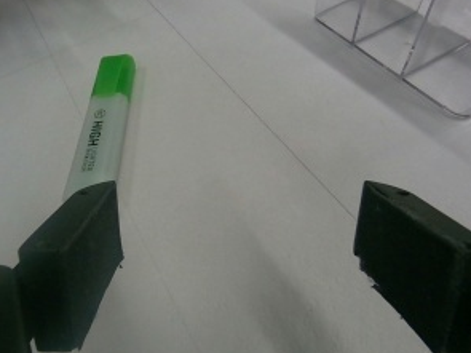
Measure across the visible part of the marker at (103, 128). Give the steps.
Actual size ≈ 2.4 cm
Edges: (83, 123), (123, 134)
Apparent size = √((123 - 83)² + (134 - 123)²) = 41 px
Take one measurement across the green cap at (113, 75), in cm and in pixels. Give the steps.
Actual size ≈ 2.3 cm
Edges: (98, 72), (132, 80)
Apparent size = √((132 - 98)² + (80 - 72)²) = 35 px
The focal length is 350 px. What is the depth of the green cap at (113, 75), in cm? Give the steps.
Distance from the camera = focal length · actual size / apparent size = 350 · 2.3 / 35 = 23.0 cm
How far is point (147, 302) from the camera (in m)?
0.15
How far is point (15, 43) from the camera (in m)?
0.28
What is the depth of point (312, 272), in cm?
15.2
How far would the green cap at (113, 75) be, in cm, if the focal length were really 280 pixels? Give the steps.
Distance from the camera = focal length · actual size / apparent size = 280 · 2.3 / 35 = 18.4 cm
